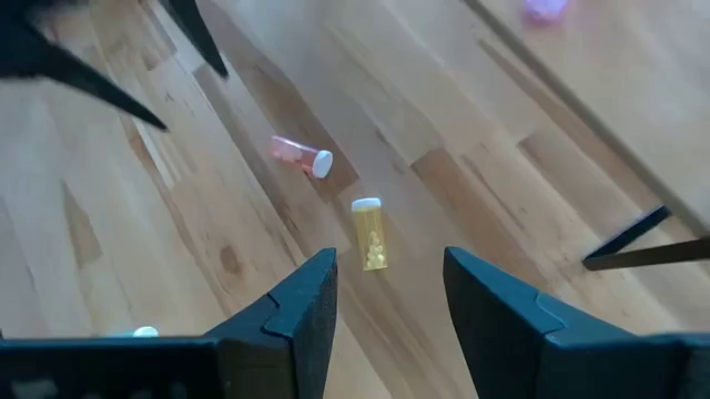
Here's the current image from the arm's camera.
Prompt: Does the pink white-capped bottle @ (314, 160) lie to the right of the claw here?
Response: Nope.

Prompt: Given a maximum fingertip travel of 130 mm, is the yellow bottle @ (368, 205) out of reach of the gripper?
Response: Yep.

